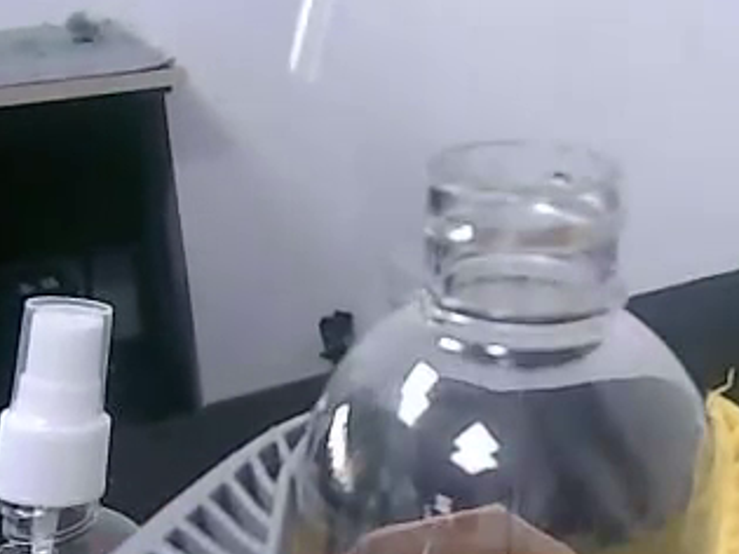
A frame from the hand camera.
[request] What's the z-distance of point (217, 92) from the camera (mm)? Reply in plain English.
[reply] Along the camera's viewing axis, point (217, 92) is 1906 millimeters out.
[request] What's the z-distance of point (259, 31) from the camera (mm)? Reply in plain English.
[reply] The camera sees point (259, 31) at a depth of 1790 millimeters.
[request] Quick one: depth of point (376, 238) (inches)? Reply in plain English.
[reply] The distance from the camera to point (376, 238) is 67 inches.
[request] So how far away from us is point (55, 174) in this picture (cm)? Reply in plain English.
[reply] In camera coordinates, point (55, 174) has a depth of 178 centimeters.
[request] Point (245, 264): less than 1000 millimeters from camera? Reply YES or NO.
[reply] NO
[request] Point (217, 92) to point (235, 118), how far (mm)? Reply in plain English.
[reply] The vector from point (217, 92) to point (235, 118) has a length of 60 millimeters.
